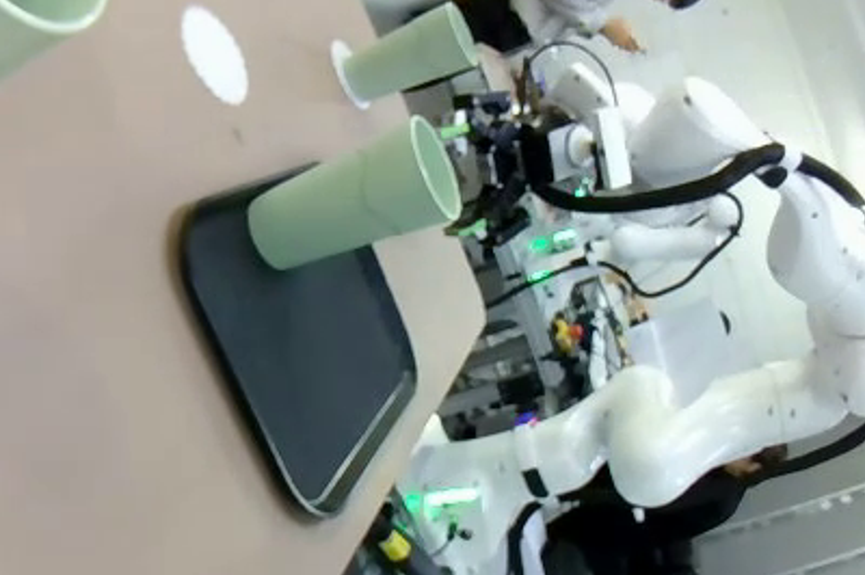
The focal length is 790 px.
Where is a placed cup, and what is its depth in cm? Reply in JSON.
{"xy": [386, 189], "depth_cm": 56.9}
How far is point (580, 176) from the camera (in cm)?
75.0
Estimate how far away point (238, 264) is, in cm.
60.3
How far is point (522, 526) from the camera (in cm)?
123.3
